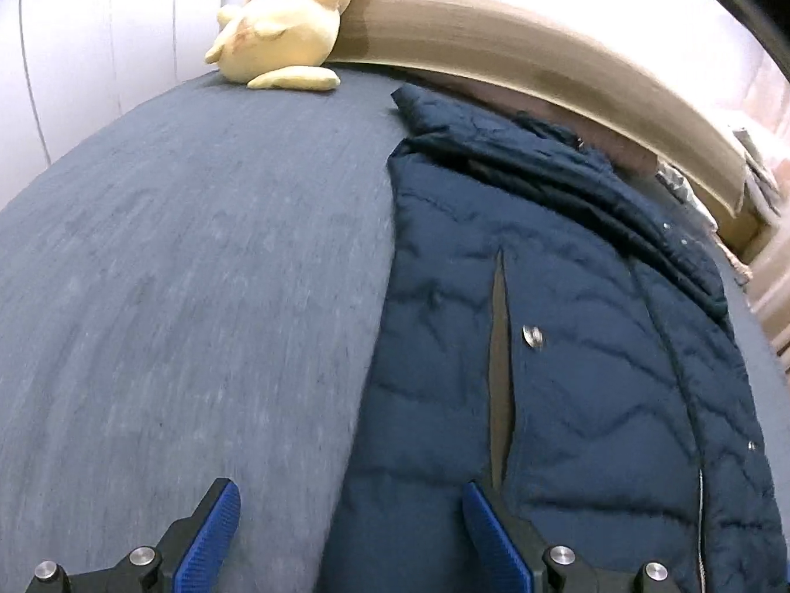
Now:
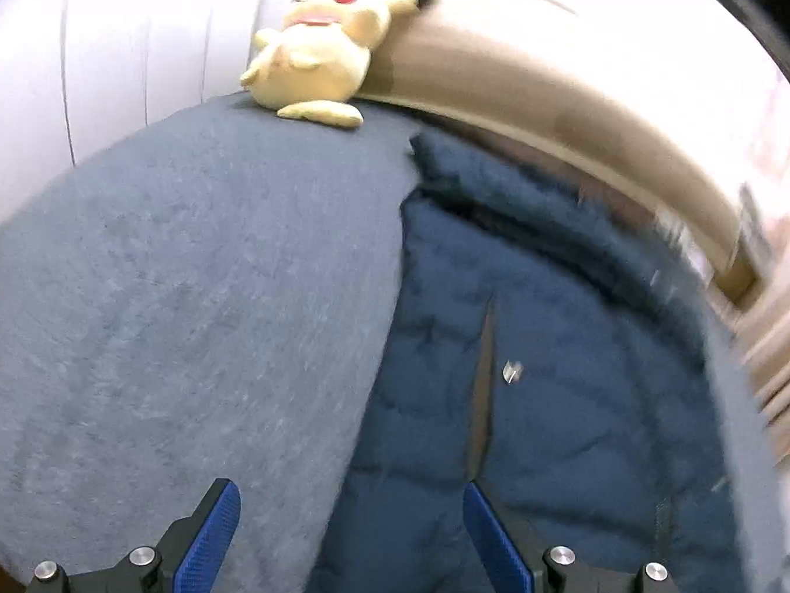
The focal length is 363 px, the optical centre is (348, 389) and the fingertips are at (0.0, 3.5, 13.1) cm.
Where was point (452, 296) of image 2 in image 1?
[454, 256]
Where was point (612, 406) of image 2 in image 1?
[640, 368]
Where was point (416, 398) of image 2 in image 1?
[423, 377]
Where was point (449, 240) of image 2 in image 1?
[445, 195]
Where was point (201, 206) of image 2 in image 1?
[165, 189]
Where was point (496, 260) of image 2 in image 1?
[499, 213]
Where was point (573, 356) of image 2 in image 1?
[594, 315]
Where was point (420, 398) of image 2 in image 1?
[428, 377]
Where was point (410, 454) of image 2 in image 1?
[420, 446]
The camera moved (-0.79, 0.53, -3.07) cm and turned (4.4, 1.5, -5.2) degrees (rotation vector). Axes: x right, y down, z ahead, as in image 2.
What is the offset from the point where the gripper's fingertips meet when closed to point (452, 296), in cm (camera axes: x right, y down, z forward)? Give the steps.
Same point in image 1: (454, 256)
Lens distortion: small
With the camera's turn undone = (454, 256) rotated by (-4.4, -1.5, 5.2) degrees = (451, 297)
Shift in x = 451 - 452 = -1 px, too small to triangulate
Estimated depth ≈ 24.6 cm
Right of the camera ≈ 7.5 cm
Down from the camera ≈ -6.6 cm
From the fingertips = (right, down, depth) - fingertips = (7.5, -6.6, 24.6) - (0.0, 3.5, 13.1) = (7.5, -10.1, 11.5) cm
Is that point where the fingertips would close? no
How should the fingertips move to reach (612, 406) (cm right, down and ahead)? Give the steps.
Same point in image 1: (640, 368)
Lens distortion: too large to triangulate
Estimated depth ≈ 21.5 cm
Right of the camera ≈ 19.5 cm
Down from the camera ≈ 1.3 cm
From the fingertips = (right, down, depth) - fingertips = (19.5, 1.3, 21.5) - (0.0, 3.5, 13.1) = (19.5, -2.2, 8.4) cm
Is that point where the fingertips would close? no
